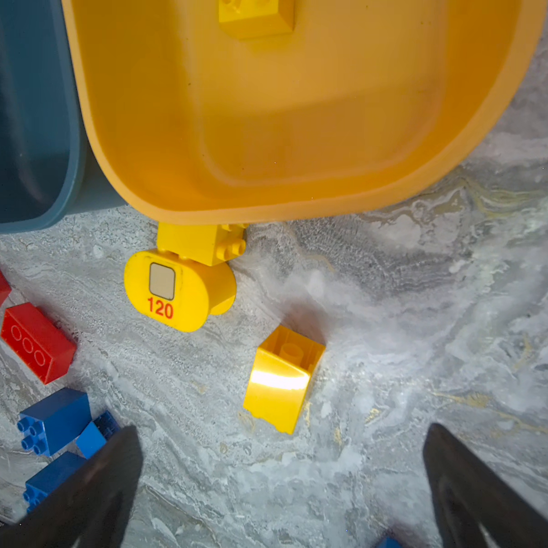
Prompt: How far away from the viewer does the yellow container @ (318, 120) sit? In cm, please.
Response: 15.9

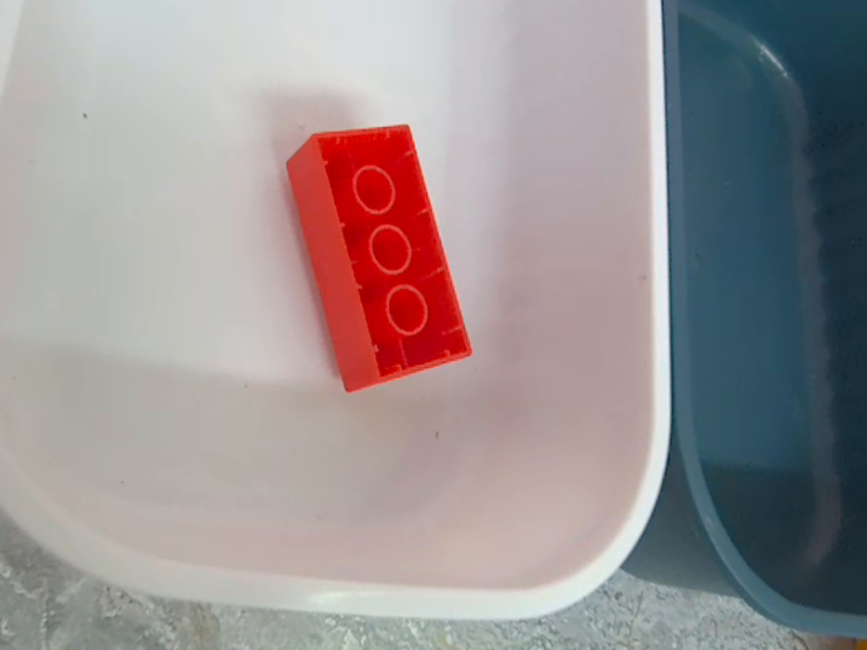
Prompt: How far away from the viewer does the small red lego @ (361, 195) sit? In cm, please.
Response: 22.8

